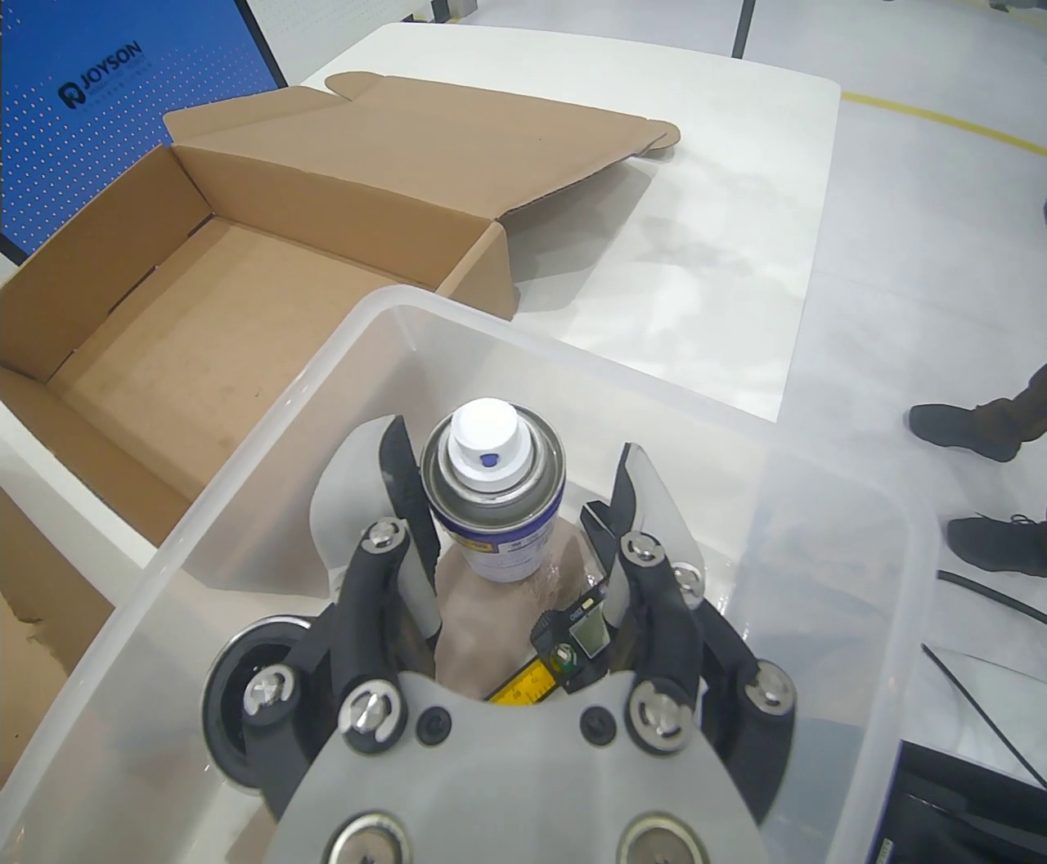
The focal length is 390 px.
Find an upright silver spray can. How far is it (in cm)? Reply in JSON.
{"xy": [499, 533], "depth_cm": 11.0}
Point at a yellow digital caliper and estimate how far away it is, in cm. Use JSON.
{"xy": [571, 639], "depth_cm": 16.7}
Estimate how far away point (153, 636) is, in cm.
11.4
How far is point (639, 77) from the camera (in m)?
0.388
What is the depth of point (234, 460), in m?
0.124
